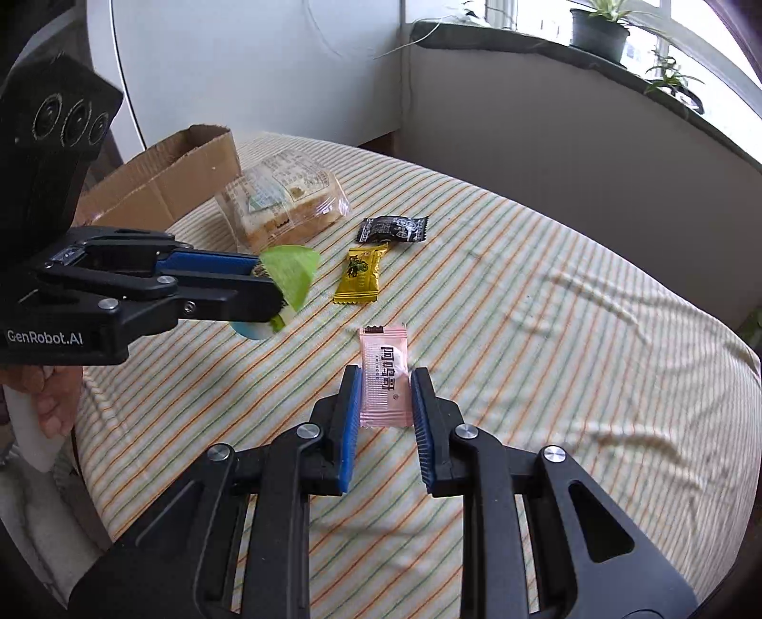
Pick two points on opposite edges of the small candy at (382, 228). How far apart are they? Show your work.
True size ~ 4.9 cm
Edges: (359, 229), (425, 228)
Size in pixels = sqrt((425 - 359)**2 + (229 - 228)**2) = 66 px
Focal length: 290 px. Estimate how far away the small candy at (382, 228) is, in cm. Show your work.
Depth = focal length * true size / size in pixels = 290 * 4.9 / 66 = 21.5 cm
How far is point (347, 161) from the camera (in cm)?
29.3
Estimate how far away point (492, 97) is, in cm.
49.0
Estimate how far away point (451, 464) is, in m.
0.063
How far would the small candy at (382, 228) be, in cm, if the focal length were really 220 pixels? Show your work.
Depth = focal length * true size / size in pixels = 220 * 4.9 / 66 = 16.3 cm
